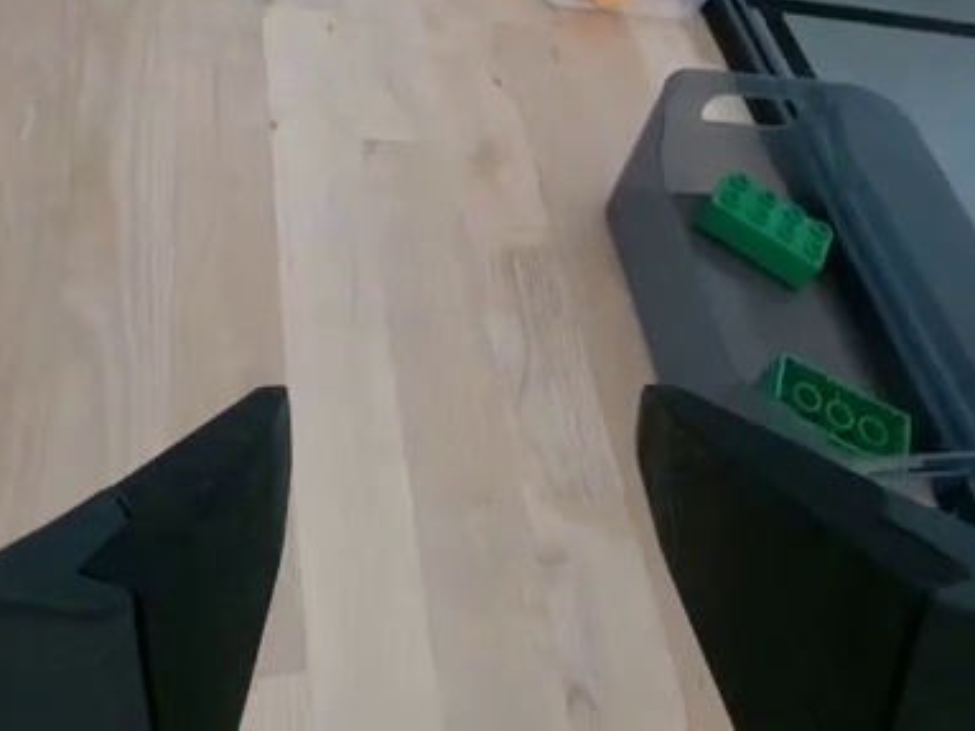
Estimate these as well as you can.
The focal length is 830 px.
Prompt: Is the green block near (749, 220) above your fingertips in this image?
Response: Yes.

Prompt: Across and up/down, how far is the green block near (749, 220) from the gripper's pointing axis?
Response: To center the green block near (749, 220) on the tool axis, the gripper moves 6.9 inches to the right and 2.5 inches down.

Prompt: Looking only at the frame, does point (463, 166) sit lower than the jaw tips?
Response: No.

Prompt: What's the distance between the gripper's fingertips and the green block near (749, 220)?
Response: The Euclidean distance from the gripper fingertips to the green block near (749, 220) is 14.0 inches.

